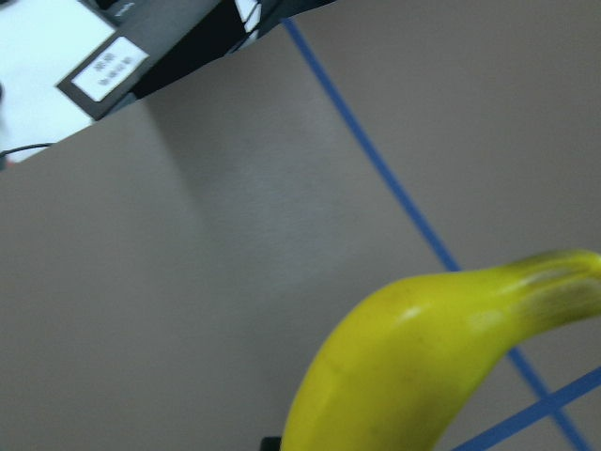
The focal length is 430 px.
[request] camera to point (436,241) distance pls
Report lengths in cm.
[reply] Depth: 35.6 centimeters.
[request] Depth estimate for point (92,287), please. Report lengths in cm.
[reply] It's roughly 42.5 centimeters from the lens.
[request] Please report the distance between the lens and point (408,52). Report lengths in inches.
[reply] It's 16.4 inches away.
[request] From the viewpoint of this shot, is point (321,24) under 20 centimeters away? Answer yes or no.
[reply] No.
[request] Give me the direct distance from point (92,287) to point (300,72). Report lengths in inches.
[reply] Close to 11.7 inches.
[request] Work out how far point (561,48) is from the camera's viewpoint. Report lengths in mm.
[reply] It's 380 millimeters away.
